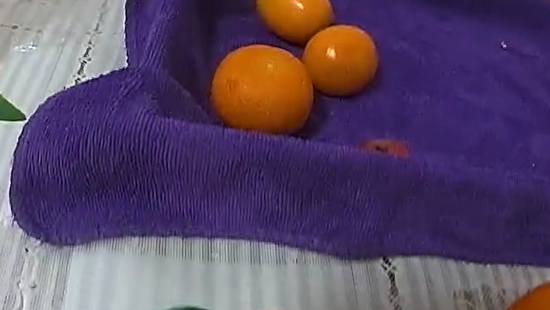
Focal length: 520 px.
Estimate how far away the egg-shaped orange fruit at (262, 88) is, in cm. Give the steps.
True size: about 3.9 cm
Edge pixels: (212, 80), (312, 96)
Size in the image = sqrt((312 - 212)^2 + (96 - 80)^2) = 101 px
Depth = focal length * true size / size in the image = 520 * 3.9 / 101 = 20.1 cm
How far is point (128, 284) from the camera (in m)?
0.16
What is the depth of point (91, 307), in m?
0.15
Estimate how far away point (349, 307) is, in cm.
16.5
